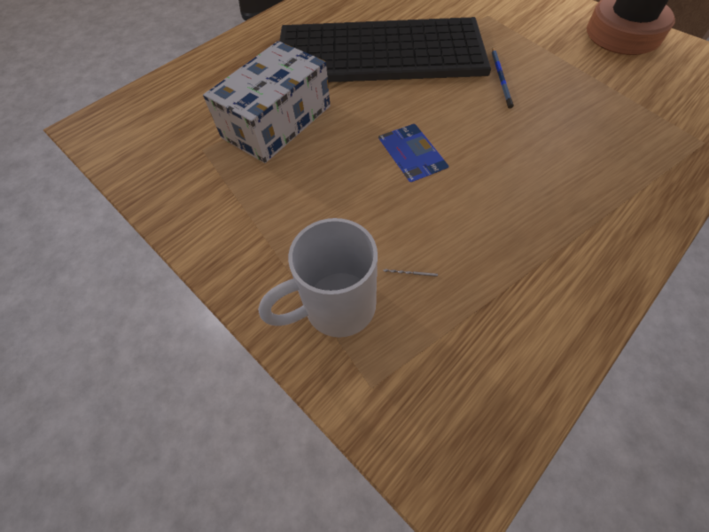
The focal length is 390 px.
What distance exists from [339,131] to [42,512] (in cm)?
125.1

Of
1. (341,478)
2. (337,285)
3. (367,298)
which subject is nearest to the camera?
(367,298)

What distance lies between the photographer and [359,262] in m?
0.36

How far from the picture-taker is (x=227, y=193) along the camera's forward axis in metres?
0.46

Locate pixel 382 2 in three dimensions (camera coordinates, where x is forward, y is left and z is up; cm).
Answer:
(65.8, -4.7, 44.5)

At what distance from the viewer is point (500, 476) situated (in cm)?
30.2

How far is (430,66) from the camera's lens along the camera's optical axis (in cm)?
54.1

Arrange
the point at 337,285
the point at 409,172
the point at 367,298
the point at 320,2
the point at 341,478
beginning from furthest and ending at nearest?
the point at 341,478, the point at 320,2, the point at 409,172, the point at 337,285, the point at 367,298

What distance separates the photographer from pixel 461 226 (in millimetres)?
420

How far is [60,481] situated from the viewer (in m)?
1.05

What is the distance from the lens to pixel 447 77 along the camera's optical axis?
547 millimetres

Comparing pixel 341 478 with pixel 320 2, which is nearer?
pixel 320 2

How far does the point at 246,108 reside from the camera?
0.43 metres

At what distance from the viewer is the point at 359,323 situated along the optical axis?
0.35 meters

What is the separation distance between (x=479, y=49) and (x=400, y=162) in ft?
0.77

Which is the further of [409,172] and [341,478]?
[341,478]

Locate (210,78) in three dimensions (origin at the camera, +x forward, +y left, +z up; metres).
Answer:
(0.569, 0.210, 0.274)

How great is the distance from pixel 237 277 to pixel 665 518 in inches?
47.93

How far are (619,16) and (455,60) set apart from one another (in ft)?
0.79

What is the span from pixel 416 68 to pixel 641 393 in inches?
44.39

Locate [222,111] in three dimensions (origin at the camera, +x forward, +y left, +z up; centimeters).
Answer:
(44.7, 15.2, 17.8)

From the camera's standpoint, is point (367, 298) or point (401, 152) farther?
point (401, 152)

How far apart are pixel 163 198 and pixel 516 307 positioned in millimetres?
406
